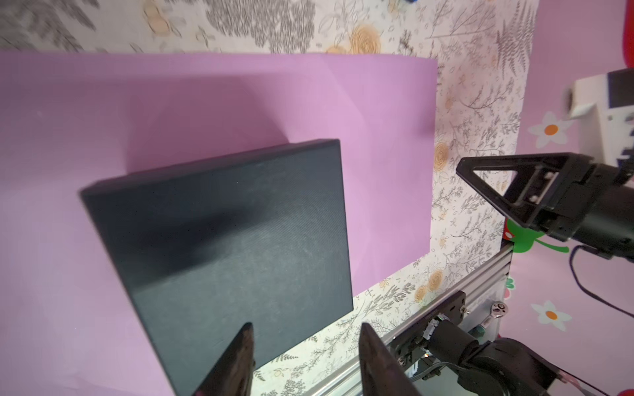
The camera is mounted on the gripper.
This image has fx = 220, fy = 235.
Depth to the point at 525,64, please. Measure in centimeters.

38.6 cm

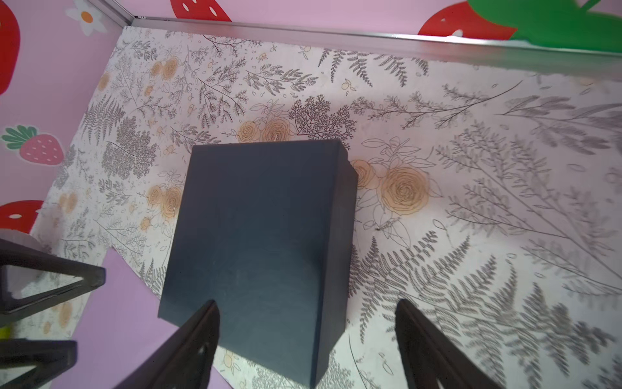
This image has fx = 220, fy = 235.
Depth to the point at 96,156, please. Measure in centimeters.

41.0 cm

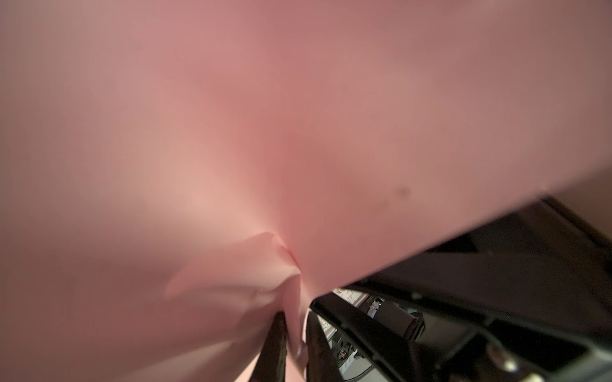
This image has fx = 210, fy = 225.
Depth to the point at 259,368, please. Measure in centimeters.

6.4 cm

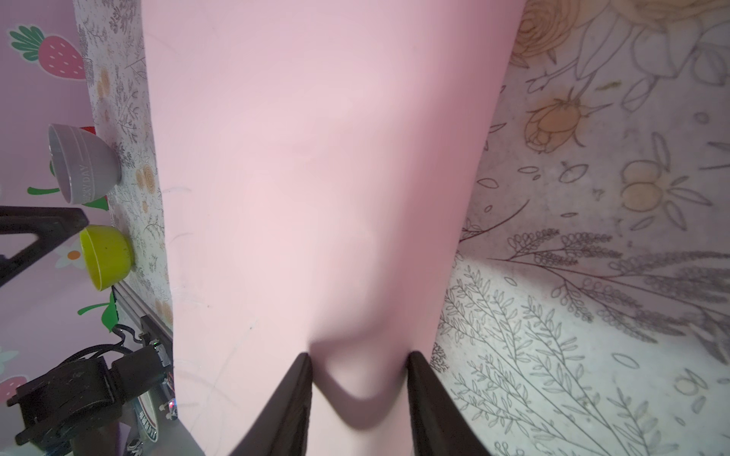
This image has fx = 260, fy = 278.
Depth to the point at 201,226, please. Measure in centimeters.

13.1 cm

